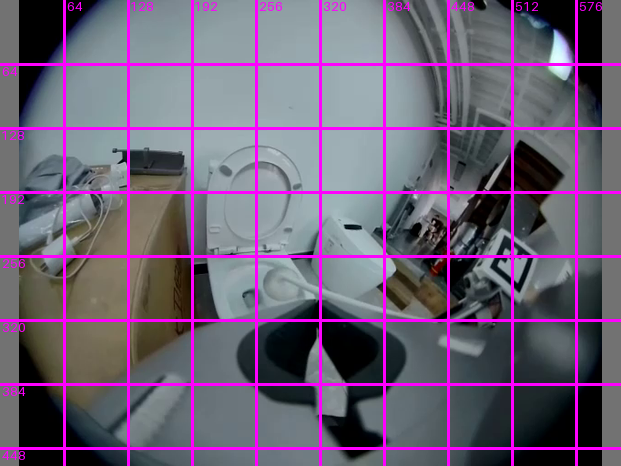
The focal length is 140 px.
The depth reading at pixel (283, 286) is 36.6 cm.
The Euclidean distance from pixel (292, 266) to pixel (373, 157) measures 118.1 cm.
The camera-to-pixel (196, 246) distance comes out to 63.2 cm.
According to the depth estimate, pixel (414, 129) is 129.7 cm from the camera.
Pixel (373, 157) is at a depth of 111.8 cm.
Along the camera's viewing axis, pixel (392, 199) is 196.6 cm out.
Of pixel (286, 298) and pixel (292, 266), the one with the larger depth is pixel (292, 266).
